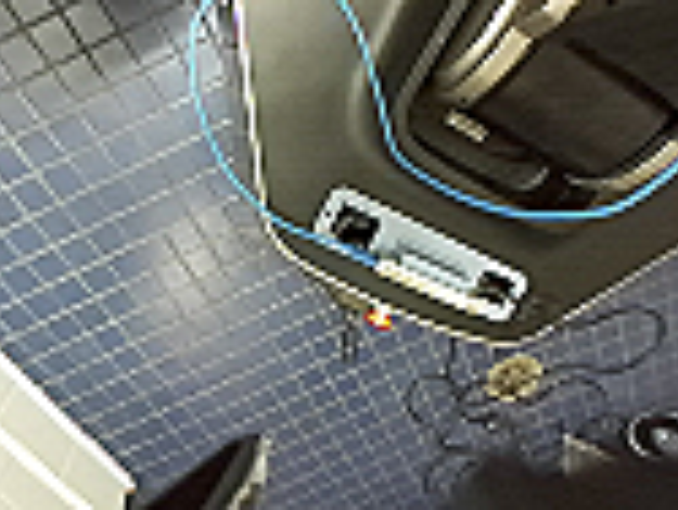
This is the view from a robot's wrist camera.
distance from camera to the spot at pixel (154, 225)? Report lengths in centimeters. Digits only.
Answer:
76.1
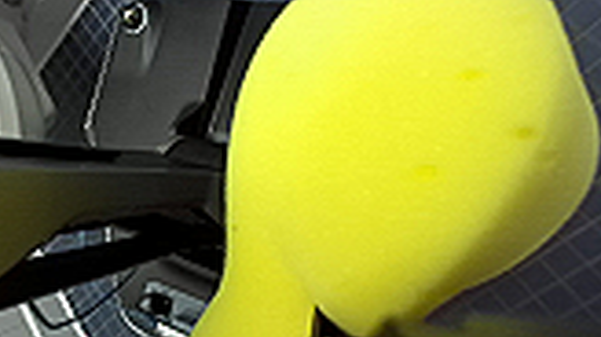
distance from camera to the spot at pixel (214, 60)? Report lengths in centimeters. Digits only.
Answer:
51.0
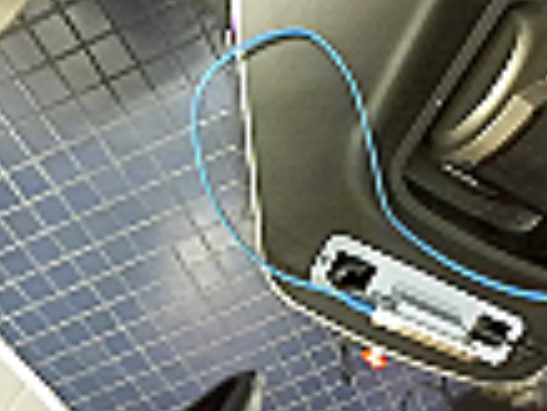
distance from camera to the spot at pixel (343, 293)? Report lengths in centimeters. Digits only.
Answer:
39.0
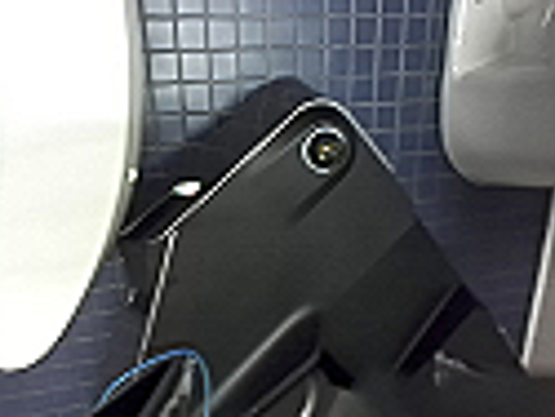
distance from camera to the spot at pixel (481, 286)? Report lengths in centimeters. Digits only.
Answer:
98.1
